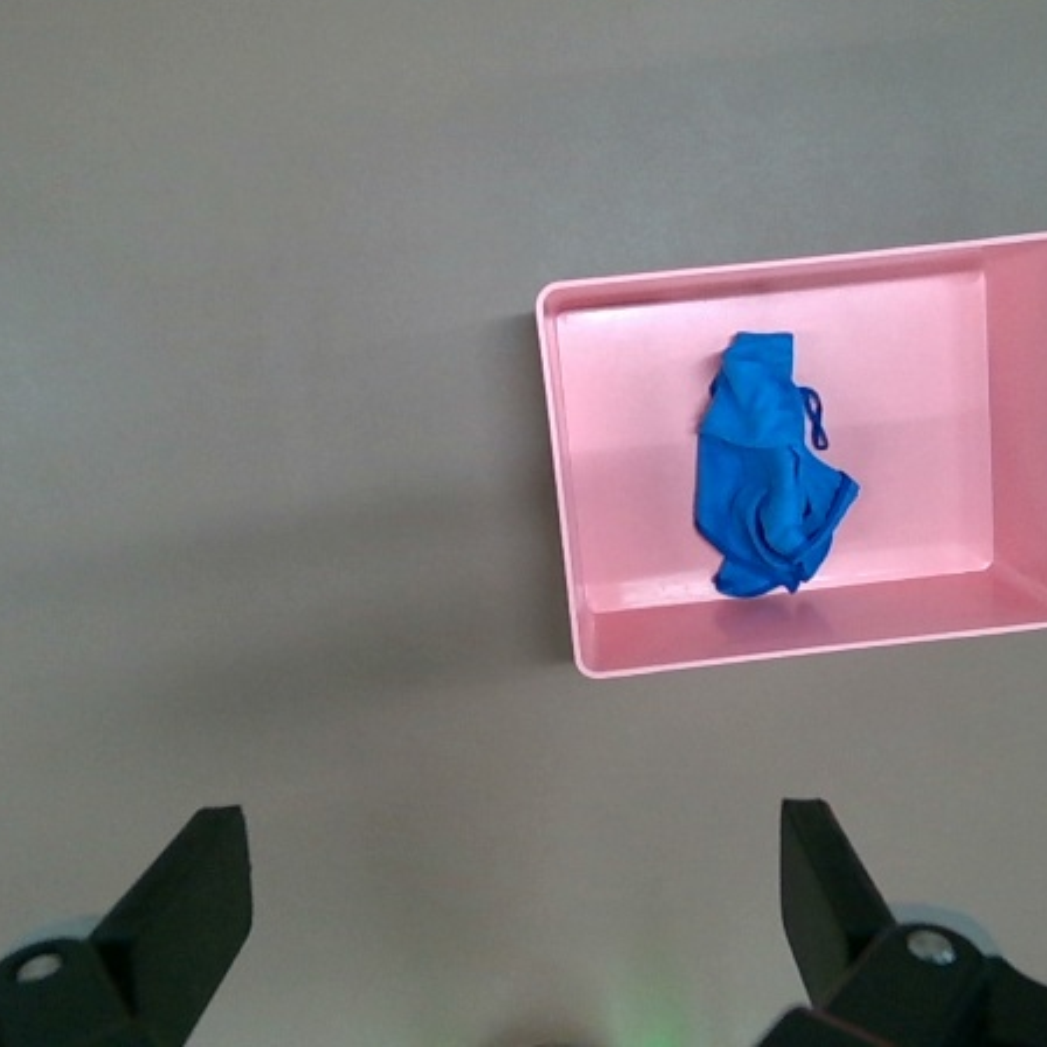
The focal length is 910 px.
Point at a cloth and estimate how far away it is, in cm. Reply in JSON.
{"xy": [768, 500], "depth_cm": 59.5}
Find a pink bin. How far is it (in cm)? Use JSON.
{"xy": [938, 353], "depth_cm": 63.0}
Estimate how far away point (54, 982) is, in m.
0.101
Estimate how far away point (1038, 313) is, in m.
0.568
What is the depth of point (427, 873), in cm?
68.2
